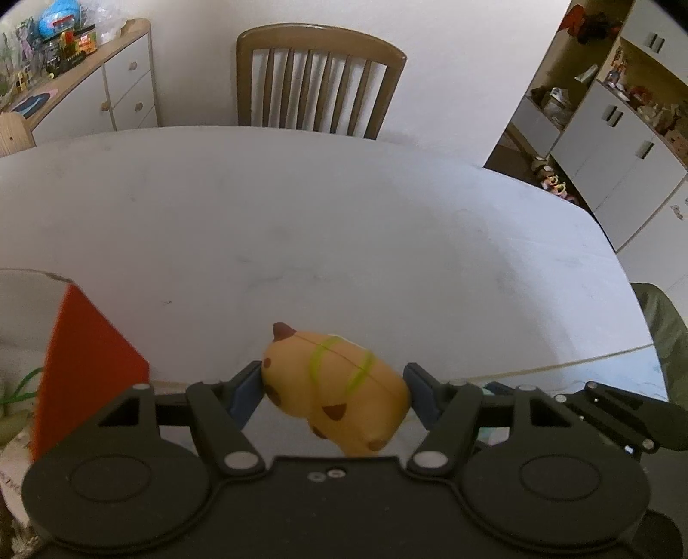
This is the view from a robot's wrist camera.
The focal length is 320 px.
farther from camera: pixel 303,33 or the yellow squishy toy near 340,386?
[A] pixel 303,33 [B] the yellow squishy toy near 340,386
A
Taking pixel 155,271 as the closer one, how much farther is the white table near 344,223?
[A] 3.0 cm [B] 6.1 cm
B
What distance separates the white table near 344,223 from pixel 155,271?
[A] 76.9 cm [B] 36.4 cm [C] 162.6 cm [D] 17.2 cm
D
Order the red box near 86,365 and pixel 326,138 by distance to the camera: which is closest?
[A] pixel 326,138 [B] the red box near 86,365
B
